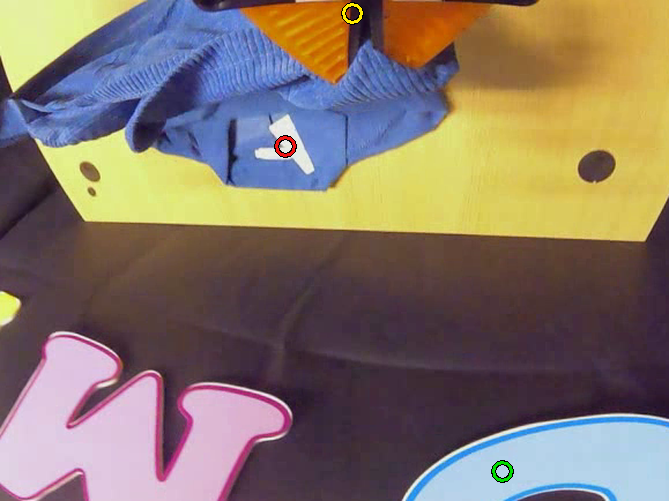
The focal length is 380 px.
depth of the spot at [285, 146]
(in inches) 17.8 inches
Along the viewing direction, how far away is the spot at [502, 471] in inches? 8.1 inches
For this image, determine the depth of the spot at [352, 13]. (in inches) 3.3 inches
